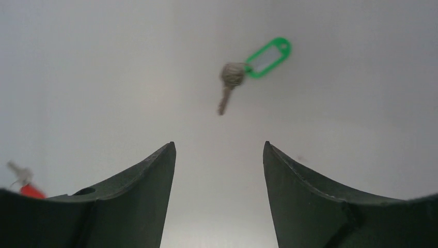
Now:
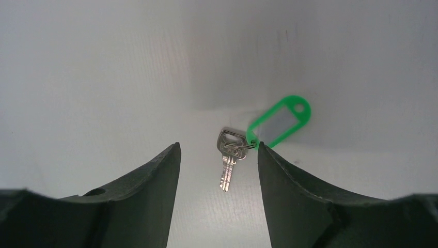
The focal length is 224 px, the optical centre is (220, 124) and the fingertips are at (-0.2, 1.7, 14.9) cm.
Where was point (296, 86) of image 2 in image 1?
[283, 29]
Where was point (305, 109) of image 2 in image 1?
[288, 46]
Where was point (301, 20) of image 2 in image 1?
out of view
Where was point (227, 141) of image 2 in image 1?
[227, 72]
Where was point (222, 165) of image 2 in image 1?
[220, 94]
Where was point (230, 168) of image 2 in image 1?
[227, 95]
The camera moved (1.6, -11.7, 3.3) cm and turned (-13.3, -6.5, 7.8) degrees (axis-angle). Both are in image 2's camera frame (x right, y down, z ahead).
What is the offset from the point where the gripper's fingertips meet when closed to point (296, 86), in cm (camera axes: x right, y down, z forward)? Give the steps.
Same point in image 1: (283, 29)
Lens distortion: small
With the camera's turn undone = (283, 29) rotated by (13.3, 6.5, -7.8) degrees = (303, -58)
Shift in y = -58 - 86 = -144 px
Pixels from centre = -58 - 124 = -182 px
Depth = (focal length * move down - pixels from centre * move ahead) / shift = (224 * (-11.7) - (-182) * 3.3) / (-144) = (-2620.8 - (-600.6)) / (-144) = -2020.2 / (-144) = 14.0 cm
Right of the camera = (x - centre x) * depth / focal length = (296 - 220) * 14.0 / 224 = 4.8 cm
Down from the camera = (y - centre y) * depth / focal length = (86 - 124) * 14.0 / 224 = -2.4 cm
From the fingertips = (right, down, depth) - fingertips = (4.8, -2.4, 14.0) - (-0.2, 1.7, 14.9) = (5.0, -4.1, -0.9) cm
Between the fingers? no
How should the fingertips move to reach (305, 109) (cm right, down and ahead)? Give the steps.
Same point in image 1: (288, 46)
Lens distortion: small
With the camera's turn undone = (288, 46) rotated by (13.3, 6.5, -7.8) degrees = (310, -36)
Shift in y = -36 - 109 = -145 px
Pixels from centre = -36 - 124 = -160 px
Depth = (focal length * move down - pixels from centre * move ahead) / shift = (224 * (-11.7) - (-160) * 3.3) / (-145) = (-2620.8 - (-528)) / (-145) = -2092.8 / (-145) = 14.4 cm
Right of the camera = (x - centre x) * depth / focal length = (305 - 220) * 14.4 / 224 = 5.5 cm
Down from the camera = (y - centre y) * depth / focal length = (109 - 124) * 14.4 / 224 = -1.0 cm
From the fingertips = (right, down, depth) - fingertips = (5.5, -1.0, 14.4) - (-0.2, 1.7, 14.9) = (5.7, -2.7, -0.5) cm
Between the fingers? no
